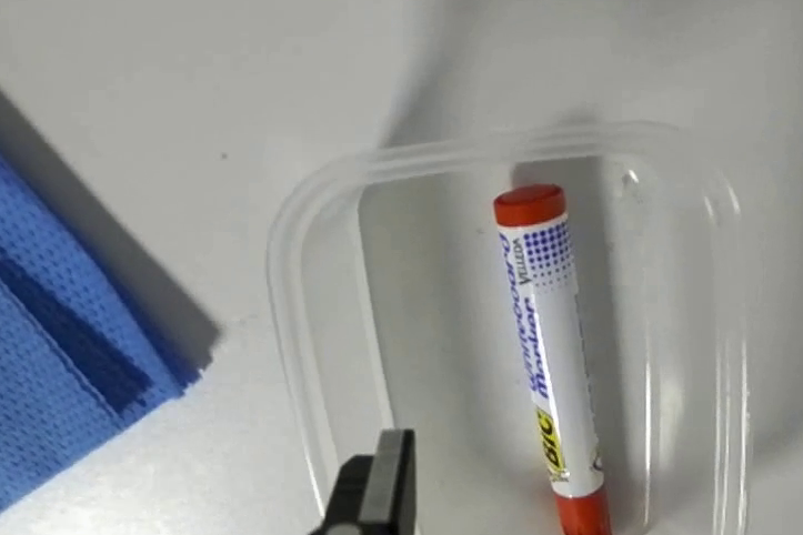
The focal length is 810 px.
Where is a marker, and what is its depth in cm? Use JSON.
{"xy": [531, 208], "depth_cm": 21.5}
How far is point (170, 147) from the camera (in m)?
0.225
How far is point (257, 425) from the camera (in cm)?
26.6
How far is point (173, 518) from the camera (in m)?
0.282
